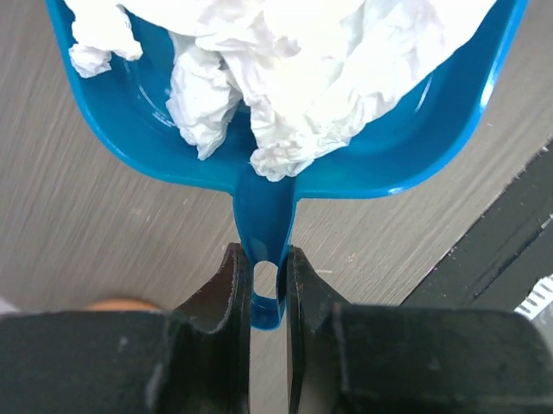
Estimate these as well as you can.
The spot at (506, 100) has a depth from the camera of 33.9 centimetres.
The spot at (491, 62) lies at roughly 8.1 centimetres from the camera.
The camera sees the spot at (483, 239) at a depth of 37.6 centimetres.
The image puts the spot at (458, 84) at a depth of 9.3 centimetres.
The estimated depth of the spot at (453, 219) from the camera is 37.6 centimetres.
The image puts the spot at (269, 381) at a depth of 46.4 centimetres.
